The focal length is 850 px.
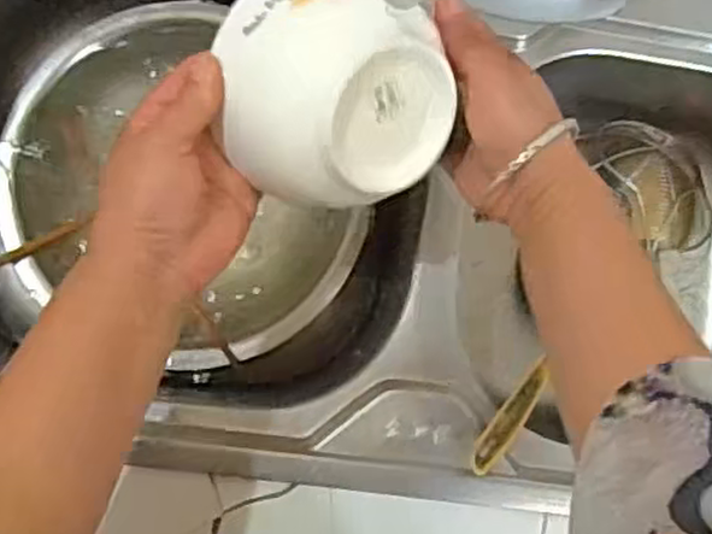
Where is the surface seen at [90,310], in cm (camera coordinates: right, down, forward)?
(-11.7, 1.9, 37.2)

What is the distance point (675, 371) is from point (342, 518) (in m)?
0.26

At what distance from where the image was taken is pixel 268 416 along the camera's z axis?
58.5cm

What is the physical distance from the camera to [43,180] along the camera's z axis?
2.133 feet

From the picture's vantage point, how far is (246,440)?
55.1 centimetres

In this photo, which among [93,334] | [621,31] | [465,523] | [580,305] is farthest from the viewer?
[621,31]

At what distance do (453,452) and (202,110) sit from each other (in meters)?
0.28

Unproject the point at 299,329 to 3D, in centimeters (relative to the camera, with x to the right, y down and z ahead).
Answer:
(-4.5, 4.9, 66.7)

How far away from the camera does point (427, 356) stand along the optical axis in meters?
0.70

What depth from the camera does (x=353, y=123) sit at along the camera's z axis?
0.41m

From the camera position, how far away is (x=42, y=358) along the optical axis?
0.36 metres

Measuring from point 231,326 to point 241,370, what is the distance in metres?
0.04

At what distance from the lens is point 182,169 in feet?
1.30

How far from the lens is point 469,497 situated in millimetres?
545

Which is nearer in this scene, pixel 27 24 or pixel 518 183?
pixel 518 183

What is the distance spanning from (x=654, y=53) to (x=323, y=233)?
0.28 m

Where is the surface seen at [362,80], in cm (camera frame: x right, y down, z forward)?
(0.3, -8.9, 39.9)

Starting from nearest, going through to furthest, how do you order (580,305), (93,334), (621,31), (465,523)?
(93,334) → (580,305) → (465,523) → (621,31)

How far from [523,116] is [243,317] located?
318 mm

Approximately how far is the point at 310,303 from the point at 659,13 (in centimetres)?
33.4

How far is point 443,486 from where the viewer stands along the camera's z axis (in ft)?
1.80

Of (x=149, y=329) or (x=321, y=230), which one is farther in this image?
(x=321, y=230)
